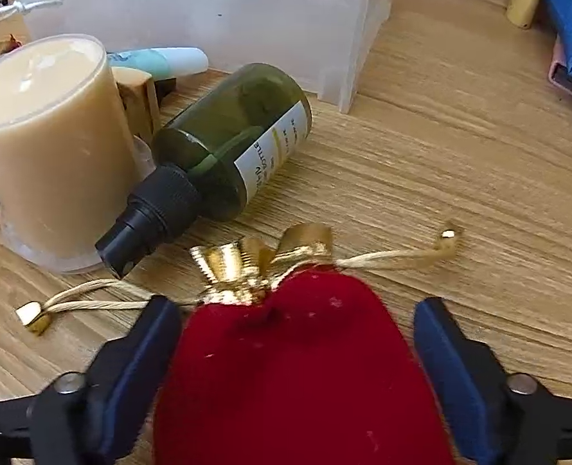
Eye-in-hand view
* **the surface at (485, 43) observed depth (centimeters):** 26
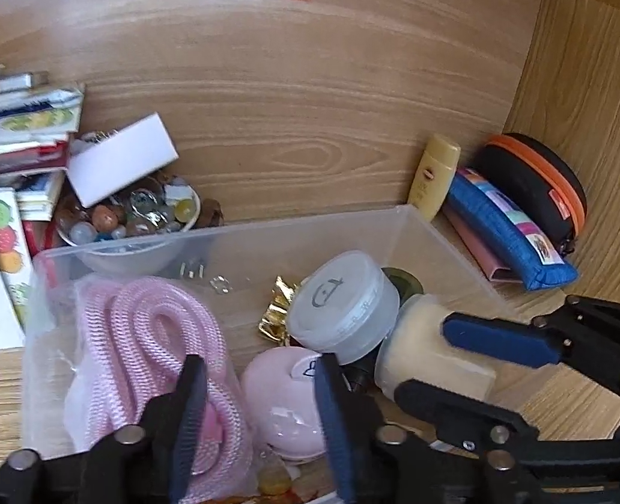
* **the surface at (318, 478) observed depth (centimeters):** 17
